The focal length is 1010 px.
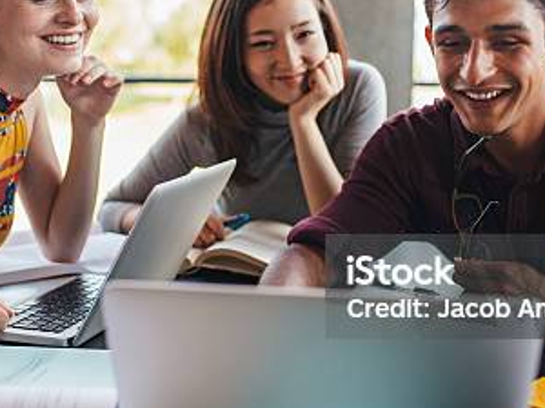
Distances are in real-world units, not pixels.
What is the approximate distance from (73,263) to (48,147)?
1.29 ft

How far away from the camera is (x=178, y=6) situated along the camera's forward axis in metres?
5.40

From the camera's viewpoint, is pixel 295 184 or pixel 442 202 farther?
pixel 295 184

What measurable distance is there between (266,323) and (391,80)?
280cm

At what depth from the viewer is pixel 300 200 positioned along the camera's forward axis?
2361mm

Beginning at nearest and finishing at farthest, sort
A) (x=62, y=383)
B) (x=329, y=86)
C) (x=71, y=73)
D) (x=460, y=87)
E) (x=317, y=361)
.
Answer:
(x=317, y=361), (x=62, y=383), (x=460, y=87), (x=71, y=73), (x=329, y=86)

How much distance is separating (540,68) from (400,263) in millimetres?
389

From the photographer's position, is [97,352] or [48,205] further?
[48,205]

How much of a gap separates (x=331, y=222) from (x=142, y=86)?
2990 millimetres

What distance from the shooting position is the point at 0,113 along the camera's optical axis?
1755 mm

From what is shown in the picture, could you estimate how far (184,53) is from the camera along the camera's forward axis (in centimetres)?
532

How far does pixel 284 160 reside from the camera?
7.85 ft

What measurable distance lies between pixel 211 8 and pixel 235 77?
0.56 feet

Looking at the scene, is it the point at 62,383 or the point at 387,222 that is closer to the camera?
the point at 62,383

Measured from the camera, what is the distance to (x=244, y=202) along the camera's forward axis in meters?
2.37

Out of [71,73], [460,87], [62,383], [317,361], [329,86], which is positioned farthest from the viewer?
[329,86]

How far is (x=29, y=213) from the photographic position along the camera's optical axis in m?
2.10

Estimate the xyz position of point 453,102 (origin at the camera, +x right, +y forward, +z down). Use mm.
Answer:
(293, 1645, -165)

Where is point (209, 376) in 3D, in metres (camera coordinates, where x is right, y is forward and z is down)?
(-0.05, 0.84, 0.14)

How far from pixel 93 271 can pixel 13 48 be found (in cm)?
42

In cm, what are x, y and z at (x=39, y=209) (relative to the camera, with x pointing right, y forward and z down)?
(-48, 208, 1)

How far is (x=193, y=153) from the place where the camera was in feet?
7.76

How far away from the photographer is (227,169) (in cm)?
168
